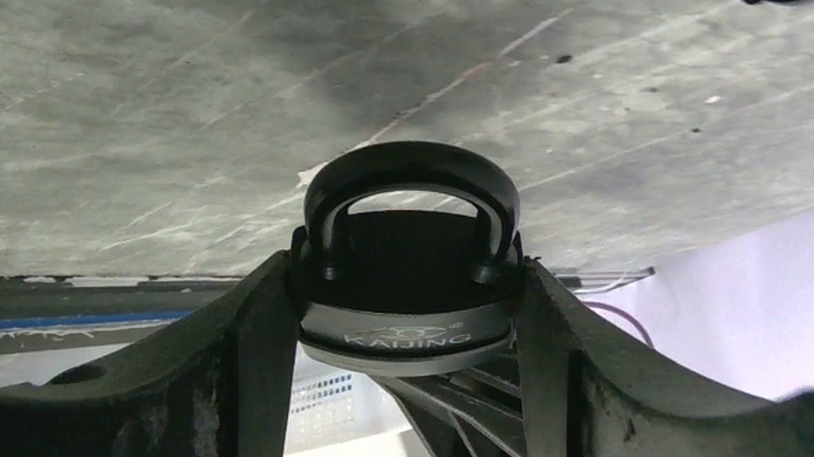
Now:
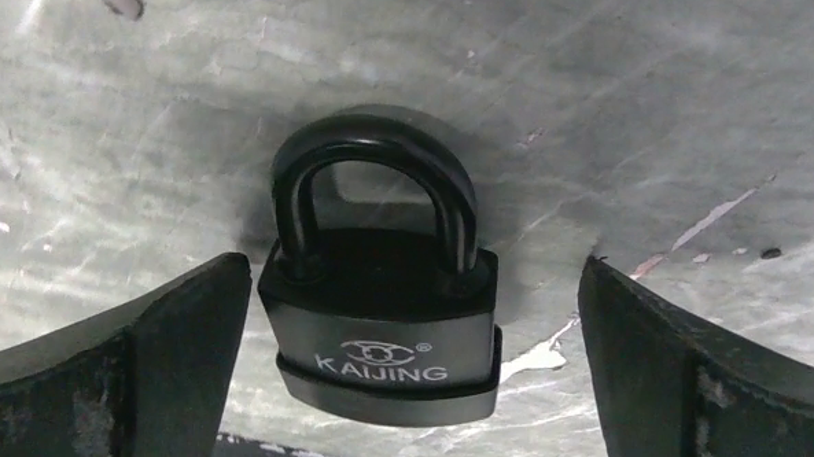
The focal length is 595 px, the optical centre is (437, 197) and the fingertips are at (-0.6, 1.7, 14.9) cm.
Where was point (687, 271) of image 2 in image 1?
[500, 74]
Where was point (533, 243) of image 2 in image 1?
[386, 53]
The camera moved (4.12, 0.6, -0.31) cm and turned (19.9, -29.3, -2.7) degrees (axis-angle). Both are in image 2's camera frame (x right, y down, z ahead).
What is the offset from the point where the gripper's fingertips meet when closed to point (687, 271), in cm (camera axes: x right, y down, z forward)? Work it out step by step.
Same point in image 1: (500, 74)
Lens distortion: small
With the camera's turn undone = (500, 74) rotated by (-19.9, 29.3, 2.7) degrees = (861, 296)
Parallax in x = 861 - 687 = 174 px
Pixels from centre = 861 - 437 = 424 px
Depth = (focal length × move right - pixels from centre × move ahead) / parallax = (595 × 4.12 - 424 × (-0.31)) / 174 = (2451.4 - (-131.44)) / 174 = 2582.84 / 174 = 14.8 cm
Right of the camera = (x - centre x) × depth / focal length = (687 - 437) × 14.8 / 595 = 6.2 cm
Down from the camera = (y - centre y) × depth / focal length = (271 - 197) × 14.8 / 595 = 1.8 cm
Offset = (right, down, depth) - fingertips = (6.2, 1.8, 14.8) - (-0.6, 1.7, 14.9) = (6.8, 0.1, -0.1) cm
Would closing now pinch that exact spot? no
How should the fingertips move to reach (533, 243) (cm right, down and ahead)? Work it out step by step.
Same point in image 1: (386, 53)
Lens distortion: small
With the camera's turn undone = (386, 53) rotated by (-19.9, 29.3, 2.7) degrees = (710, 269)
Parallax in x = 710 - 533 = 177 px
Pixels from centre = 710 - 437 = 273 px
Depth = (focal length × move right - pixels from centre × move ahead) / parallax = (595 × 4.12 - 273 × (-0.31)) / 177 = (2451.4 - (-84.63)) / 177 = 2536.03 / 177 = 14.3 cm
Right of the camera = (x - centre x) × depth / focal length = (533 - 437) × 14.3 / 595 = 2.3 cm
Down from the camera = (y - centre y) × depth / focal length = (243 - 197) × 14.3 / 595 = 1.1 cm
Offset = (right, down, depth) - fingertips = (2.3, 1.1, 14.3) - (-0.6, 1.7, 14.9) = (2.9, -0.6, -0.6) cm
Would closing now pinch that exact spot? maybe
